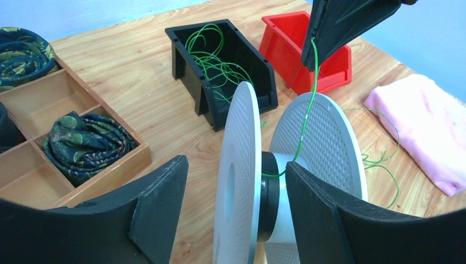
Would carrying the red bin at (x=283, y=38) to the wooden divider tray at (x=36, y=186) move it farther from the camera or closer to the camera?
=> closer
With the wooden divider tray at (x=36, y=186) as the reference, is the black bin at (x=207, y=92) to its left or right in the image?
=> right
Is the gripper to the right or left of the red bin at (x=283, y=38) in the image?
=> left
gripper goes 0.1m forward, fingertips past the black bin at (x=207, y=92)?
=> no
